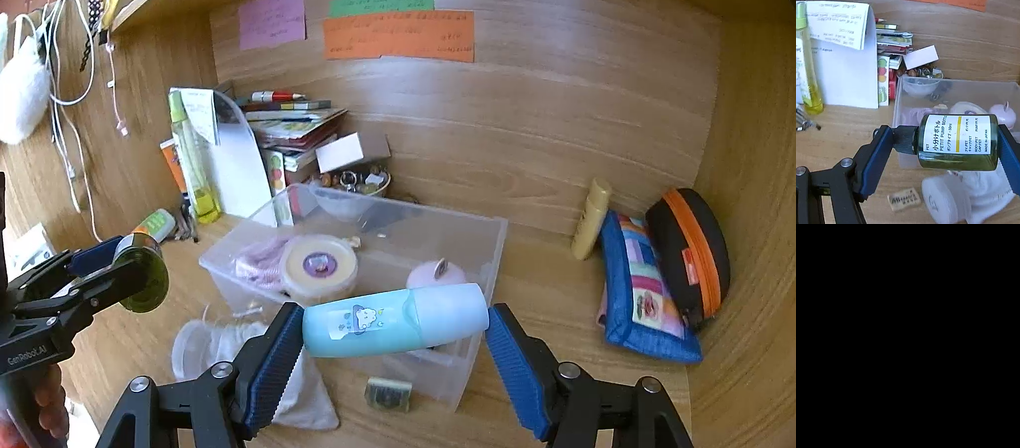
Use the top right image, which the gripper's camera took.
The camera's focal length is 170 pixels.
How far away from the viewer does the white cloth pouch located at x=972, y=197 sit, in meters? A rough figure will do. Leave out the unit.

0.16

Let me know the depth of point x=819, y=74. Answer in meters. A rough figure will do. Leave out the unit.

0.33

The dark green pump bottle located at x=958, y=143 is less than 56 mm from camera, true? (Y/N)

N.

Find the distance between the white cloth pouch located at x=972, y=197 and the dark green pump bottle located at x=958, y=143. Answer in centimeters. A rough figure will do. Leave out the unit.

11

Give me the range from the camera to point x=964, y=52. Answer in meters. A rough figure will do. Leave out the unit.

0.41

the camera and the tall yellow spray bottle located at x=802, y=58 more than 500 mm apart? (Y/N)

N.

